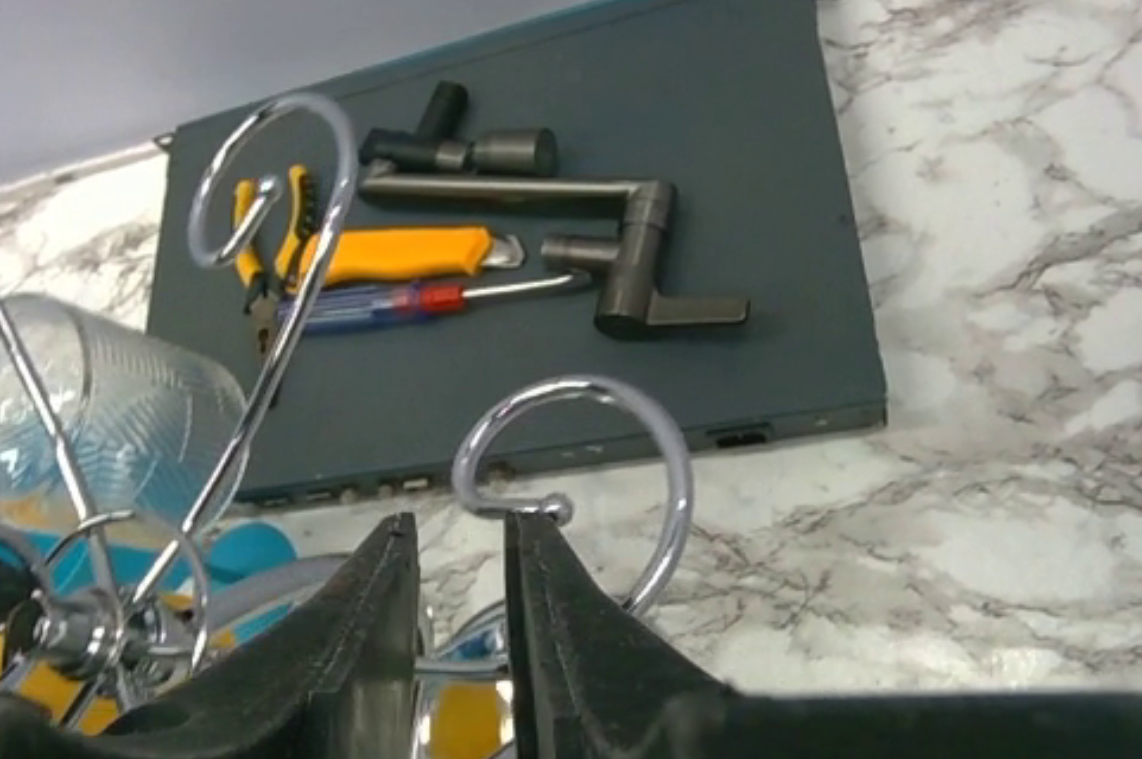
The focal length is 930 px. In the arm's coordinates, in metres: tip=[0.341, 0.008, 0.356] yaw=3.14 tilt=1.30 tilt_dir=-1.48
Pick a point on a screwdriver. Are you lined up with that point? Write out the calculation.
Screwdriver: pixel (357, 309)
Spot straight below the gripper: (746, 721)
Gap right in the image ≈ -0.185 m
Gap up in the image ≈ 0.230 m
Image right, in the arm's axes = (cos(yaw), sin(yaw)) = (cos(3.14), sin(3.14)) = (-1.000, 0.002)
Image up, in the arm's axes = (-sin(yaw), cos(yaw)) = (-0.002, -1.000)
Move = gap right * image right + gap up * image up = -0.185 * (-1.000, 0.002) + 0.230 * (-0.002, -1.000) = (0.185, -0.230) m
Target = tip + move = (0.341, 0.008) + (0.185, -0.230) = (0.526, -0.222) m
Distance to move = sqrt(0.185^2 + (-0.230)^2) = 0.295 m
Lined up (within 0.02 m)? 0.295 >= 0.02, so no
